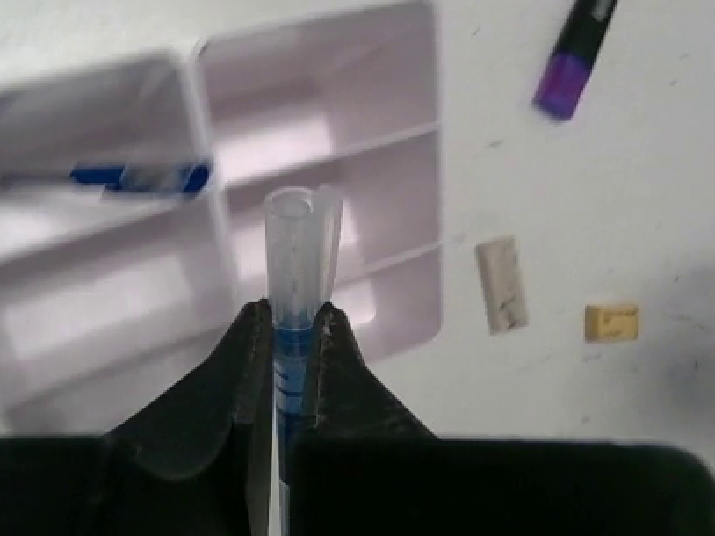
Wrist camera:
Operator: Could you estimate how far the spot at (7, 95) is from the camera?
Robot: 202 mm, roughly.
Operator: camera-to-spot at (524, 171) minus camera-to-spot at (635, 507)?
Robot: The spot at (524, 171) is 398 mm farther back.
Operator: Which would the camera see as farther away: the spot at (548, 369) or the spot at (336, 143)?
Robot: The more distant is the spot at (548, 369).
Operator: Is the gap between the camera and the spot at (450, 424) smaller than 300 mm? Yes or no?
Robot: No
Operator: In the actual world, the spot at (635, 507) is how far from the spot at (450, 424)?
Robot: Close to 396 mm.
